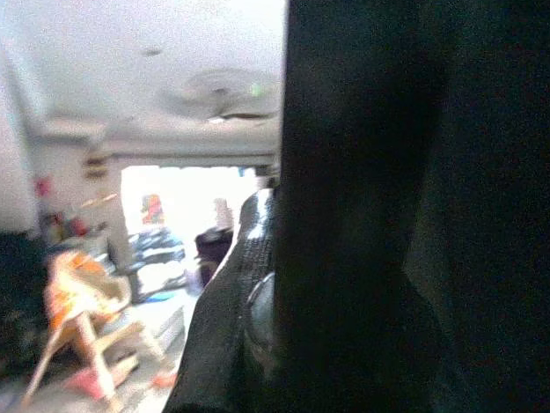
camera to the point at (236,337) distance pls
Say it as you would aloud.
Six centimetres

From where this photo was taken, how far away is the point at (360,185)? Say it as you would aloud.
Five centimetres

How far does the camera sit from the point at (209,332)? Say it as you would aloud.
Six centimetres

From the camera, how far is the point at (202,306)? Say it as you would aloud.
Seven centimetres

How far is the point at (240,313) from where the picture was taken? Say it as you would aloud.
Six centimetres

Distance of the point at (262,240) relative to the point at (236,337)? Say it as you would aloud.
Two centimetres

How long would a straight line from the point at (241,340) to the point at (202,306) be? Say it as you would aloud.
One centimetre

